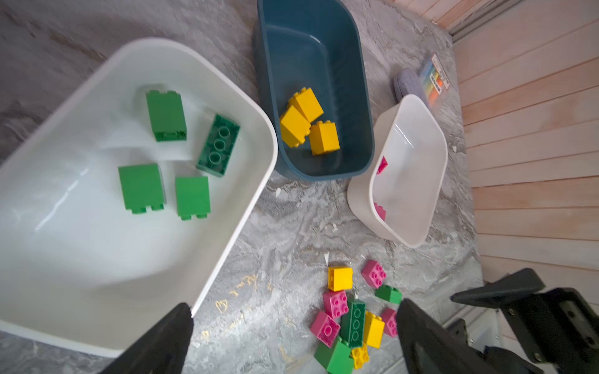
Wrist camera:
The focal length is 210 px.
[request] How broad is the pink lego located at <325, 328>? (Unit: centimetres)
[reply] Roughly 4.2 centimetres.
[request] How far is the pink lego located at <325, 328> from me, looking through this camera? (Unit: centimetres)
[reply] 31.0 centimetres, roughly.
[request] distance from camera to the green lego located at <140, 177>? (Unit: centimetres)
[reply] I'd estimate 20.1 centimetres.
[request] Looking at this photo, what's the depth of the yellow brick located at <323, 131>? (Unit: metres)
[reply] I'd say 0.313 metres.
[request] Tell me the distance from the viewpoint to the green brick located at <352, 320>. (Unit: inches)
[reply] That's 13.4 inches.
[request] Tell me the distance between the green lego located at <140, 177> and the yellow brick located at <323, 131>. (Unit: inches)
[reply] ~9.2 inches
